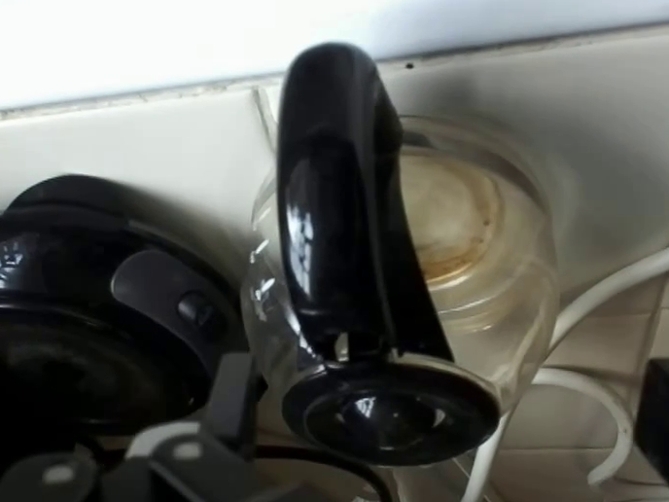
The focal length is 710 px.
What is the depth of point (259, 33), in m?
0.236
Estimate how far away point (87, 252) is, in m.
0.291
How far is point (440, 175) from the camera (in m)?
0.265
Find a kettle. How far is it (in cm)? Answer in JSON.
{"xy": [399, 287], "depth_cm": 20.1}
